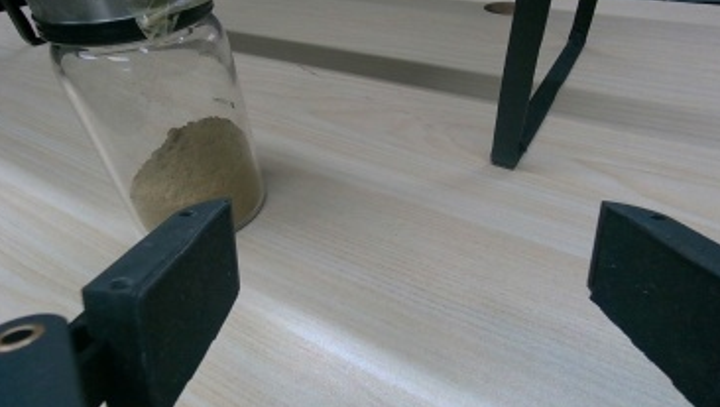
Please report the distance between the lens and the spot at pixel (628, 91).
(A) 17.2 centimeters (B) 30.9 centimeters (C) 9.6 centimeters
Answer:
(B) 30.9 centimeters
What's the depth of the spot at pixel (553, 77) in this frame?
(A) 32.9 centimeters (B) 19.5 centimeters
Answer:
(A) 32.9 centimeters
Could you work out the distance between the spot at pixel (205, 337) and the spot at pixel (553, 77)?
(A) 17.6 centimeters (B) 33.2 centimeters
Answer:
(B) 33.2 centimeters
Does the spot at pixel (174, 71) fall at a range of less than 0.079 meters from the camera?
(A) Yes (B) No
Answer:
(B) No
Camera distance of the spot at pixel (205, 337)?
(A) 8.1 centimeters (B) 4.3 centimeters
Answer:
(A) 8.1 centimeters
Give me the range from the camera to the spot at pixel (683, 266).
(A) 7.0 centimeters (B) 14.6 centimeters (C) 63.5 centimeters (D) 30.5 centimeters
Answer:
(A) 7.0 centimeters
